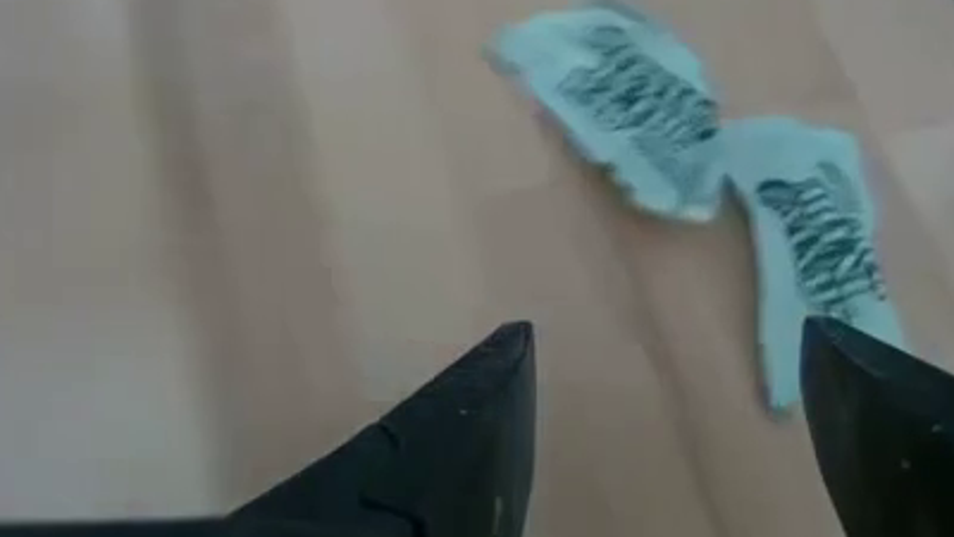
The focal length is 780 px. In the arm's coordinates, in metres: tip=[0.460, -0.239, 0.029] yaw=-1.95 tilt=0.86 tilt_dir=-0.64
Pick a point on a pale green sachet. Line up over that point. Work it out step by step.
Pale green sachet: pixel (795, 161)
Spot straight below the gripper: (613, 383)
Gap right in the picture ≈ 0.037 m
Gap up in the picture ≈ 0.046 m
Picture right, in the arm's axes = (cos(yaw), sin(yaw)) = (cos(-1.95), sin(-1.95)) = (-0.370, -0.929)
Picture up, in the arm's axes = (-sin(yaw), cos(yaw)) = (0.929, -0.370)
Move = gap right · picture right + gap up · picture up = 0.037 · (-0.370, -0.929) + 0.046 · (0.929, -0.370) = (0.029, -0.051) m
New position = tip + move = (0.460, -0.239) + (0.029, -0.051) = (0.489, -0.290) m
Distance to move = √(0.029² + (-0.051)²) = 0.059 m
Lined up to begin with (within 0.02 m)? 0.059 ≥ 0.02, so no
